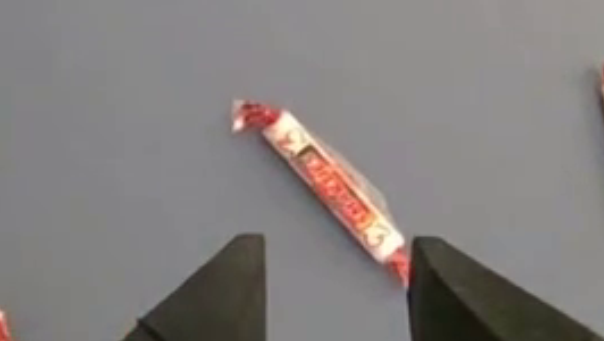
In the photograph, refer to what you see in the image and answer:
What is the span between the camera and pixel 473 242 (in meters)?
0.297

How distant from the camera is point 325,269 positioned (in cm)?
26.0

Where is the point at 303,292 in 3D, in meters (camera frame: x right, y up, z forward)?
(0.000, -0.041, 0.253)

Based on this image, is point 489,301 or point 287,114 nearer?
point 489,301

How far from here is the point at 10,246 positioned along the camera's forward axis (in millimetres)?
211

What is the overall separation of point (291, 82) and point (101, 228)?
92 mm

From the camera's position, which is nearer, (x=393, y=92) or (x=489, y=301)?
(x=489, y=301)

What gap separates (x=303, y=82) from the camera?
0.279 meters

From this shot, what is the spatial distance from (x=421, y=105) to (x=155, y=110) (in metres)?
0.115

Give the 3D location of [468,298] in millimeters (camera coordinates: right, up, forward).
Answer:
(19, -14, 84)

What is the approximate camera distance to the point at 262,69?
0.892ft

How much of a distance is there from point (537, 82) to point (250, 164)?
0.158 m

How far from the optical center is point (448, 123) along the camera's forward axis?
0.310m

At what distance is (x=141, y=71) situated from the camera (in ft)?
0.813

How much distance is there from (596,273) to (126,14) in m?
0.225

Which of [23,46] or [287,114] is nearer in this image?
[23,46]

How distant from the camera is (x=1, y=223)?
0.211m
